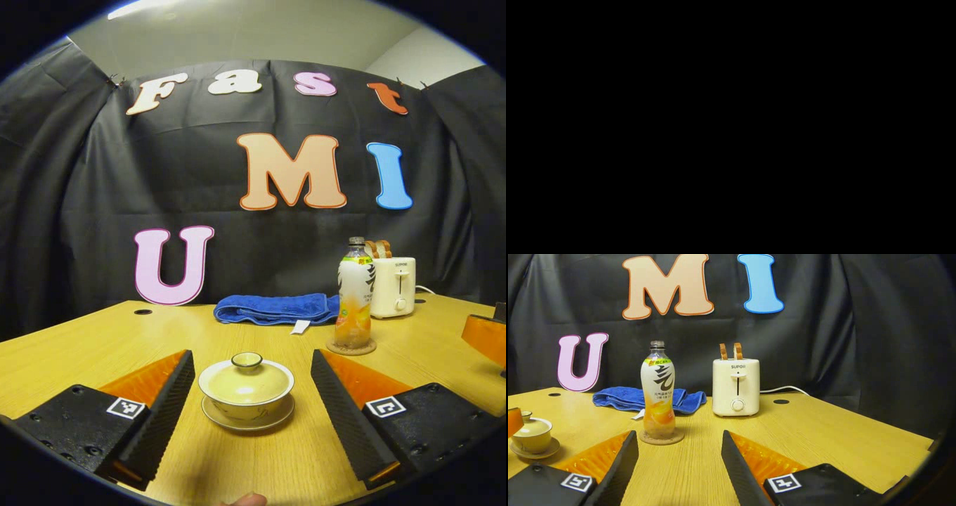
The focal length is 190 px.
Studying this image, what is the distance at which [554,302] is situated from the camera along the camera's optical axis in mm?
516

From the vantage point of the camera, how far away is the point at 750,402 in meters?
0.46

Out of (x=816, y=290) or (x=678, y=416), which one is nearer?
(x=678, y=416)

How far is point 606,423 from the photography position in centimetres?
36.3

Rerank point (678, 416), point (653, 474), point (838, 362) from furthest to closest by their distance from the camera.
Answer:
point (838, 362)
point (678, 416)
point (653, 474)

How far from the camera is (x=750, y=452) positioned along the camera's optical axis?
4.91 inches

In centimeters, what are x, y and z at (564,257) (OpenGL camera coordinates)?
(-83.4, 71.5, -46.3)

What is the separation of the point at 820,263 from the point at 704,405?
80.3cm

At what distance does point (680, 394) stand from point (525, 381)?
2.977 ft

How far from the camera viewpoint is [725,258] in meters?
0.59

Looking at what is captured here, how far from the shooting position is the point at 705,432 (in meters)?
0.39

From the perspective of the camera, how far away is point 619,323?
0.61m

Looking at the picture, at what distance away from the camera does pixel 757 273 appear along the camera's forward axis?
60.4cm

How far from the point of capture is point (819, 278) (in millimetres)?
611

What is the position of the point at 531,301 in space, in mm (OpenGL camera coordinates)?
(-1028, 432, -455)

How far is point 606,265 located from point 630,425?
0.76 meters

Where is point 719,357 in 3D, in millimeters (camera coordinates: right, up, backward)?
(-44, 90, -669)

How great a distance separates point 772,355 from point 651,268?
608 millimetres

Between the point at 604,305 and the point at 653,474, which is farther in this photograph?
the point at 604,305

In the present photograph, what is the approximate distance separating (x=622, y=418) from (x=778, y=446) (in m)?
0.37

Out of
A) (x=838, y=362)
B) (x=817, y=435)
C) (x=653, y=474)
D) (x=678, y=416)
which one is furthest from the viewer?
(x=838, y=362)

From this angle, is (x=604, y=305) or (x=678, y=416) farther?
(x=604, y=305)

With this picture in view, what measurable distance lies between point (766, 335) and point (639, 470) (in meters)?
0.60
